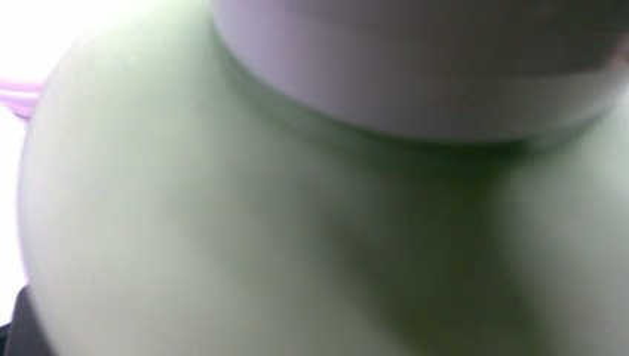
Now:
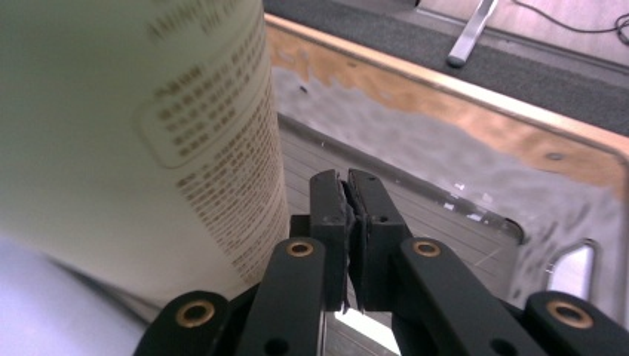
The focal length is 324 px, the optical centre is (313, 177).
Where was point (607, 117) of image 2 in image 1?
out of view
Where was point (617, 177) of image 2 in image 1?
out of view
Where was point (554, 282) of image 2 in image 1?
out of view
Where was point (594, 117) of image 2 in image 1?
out of view
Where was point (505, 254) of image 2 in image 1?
out of view
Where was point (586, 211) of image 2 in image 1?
out of view
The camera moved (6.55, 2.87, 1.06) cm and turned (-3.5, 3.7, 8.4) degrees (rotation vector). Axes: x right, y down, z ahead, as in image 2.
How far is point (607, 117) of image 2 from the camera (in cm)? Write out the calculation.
In image 1: out of view, so can't triangulate
Depth by eye: about 109.8 cm
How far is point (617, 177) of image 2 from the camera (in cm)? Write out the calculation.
In image 1: out of view, so can't triangulate
Depth by eye: about 13.6 cm
